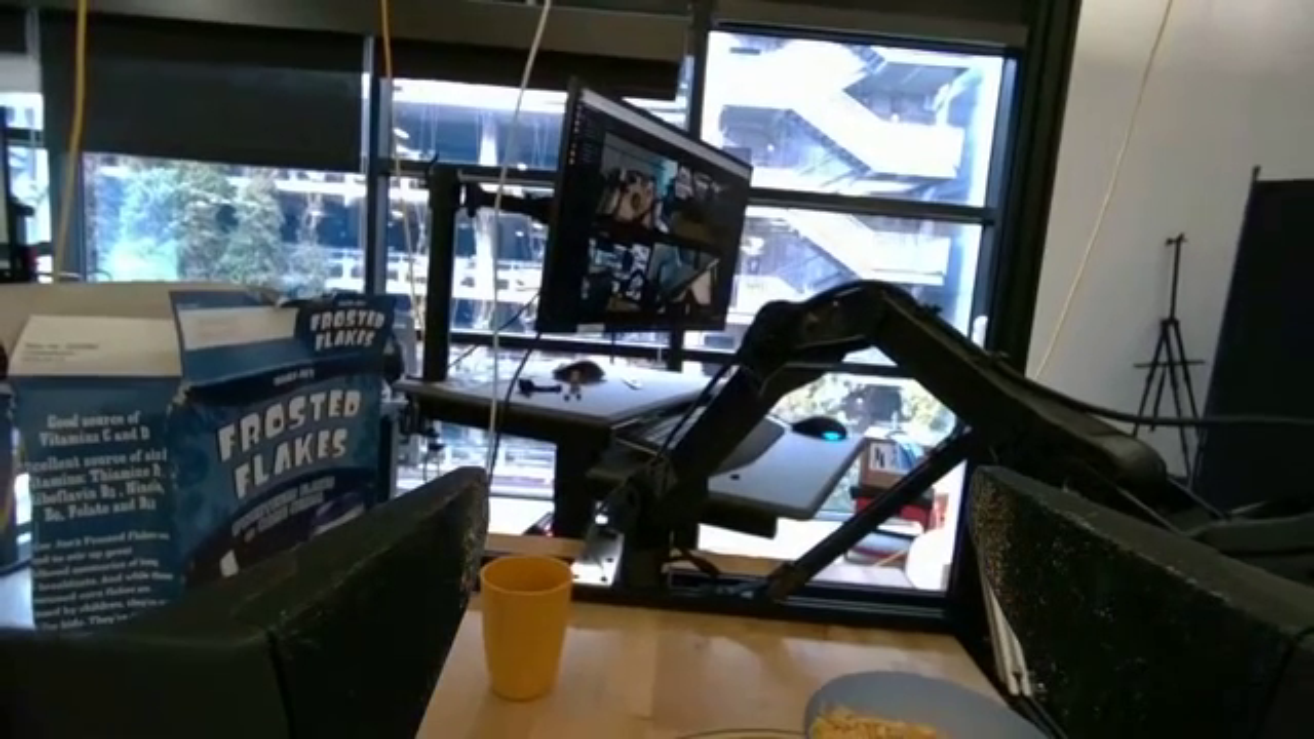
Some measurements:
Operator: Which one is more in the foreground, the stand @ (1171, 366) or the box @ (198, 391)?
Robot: Of the stand @ (1171, 366) and the box @ (198, 391), the camera is closer to the box.
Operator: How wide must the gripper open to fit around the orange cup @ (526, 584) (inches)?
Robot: Width-wise, the orange cup @ (526, 584) comes in at 2.7 inches.
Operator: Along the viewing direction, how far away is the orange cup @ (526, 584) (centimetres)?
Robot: Along the camera's viewing axis, the orange cup @ (526, 584) is 59.1 centimetres out.
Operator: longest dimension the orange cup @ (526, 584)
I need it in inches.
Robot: The longest measurement of the orange cup @ (526, 584) is around 4.6 inches.
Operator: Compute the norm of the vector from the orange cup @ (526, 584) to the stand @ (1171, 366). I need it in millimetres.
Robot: A string stretched from the orange cup @ (526, 584) to the stand @ (1171, 366) would measure 3846 millimetres.
